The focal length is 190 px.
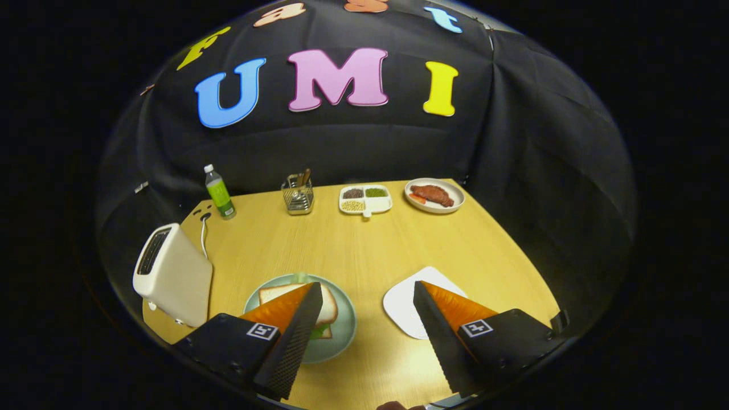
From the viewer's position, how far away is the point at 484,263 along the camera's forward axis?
34.9cm

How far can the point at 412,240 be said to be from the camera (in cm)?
43.5

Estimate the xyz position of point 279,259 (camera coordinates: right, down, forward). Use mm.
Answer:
(-212, 128, 392)

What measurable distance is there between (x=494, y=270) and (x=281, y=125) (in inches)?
32.32

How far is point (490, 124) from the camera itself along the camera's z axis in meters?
0.681

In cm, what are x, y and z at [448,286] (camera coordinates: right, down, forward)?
(15.1, 16.3, 31.1)

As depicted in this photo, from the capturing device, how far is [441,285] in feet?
1.035

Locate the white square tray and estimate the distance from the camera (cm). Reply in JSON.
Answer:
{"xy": [401, 304], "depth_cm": 28.8}

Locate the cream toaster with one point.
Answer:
(171, 276)

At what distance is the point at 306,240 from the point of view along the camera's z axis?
45.1 cm

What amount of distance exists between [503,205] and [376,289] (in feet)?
2.826

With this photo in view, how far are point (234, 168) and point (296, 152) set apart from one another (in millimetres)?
293

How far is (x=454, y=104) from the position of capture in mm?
610

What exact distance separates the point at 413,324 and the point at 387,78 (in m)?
0.819

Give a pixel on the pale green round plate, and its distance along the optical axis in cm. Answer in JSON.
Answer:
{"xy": [342, 336], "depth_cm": 22.9}

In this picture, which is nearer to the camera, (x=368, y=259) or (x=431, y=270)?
(x=431, y=270)

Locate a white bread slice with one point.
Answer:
(329, 307)

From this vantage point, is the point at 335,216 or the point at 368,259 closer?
the point at 368,259

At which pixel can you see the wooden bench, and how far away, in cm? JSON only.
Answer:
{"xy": [364, 250], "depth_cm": 41.4}

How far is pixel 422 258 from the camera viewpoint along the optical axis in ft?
1.260

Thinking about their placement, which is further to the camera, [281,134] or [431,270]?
[281,134]

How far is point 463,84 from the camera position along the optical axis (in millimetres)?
545
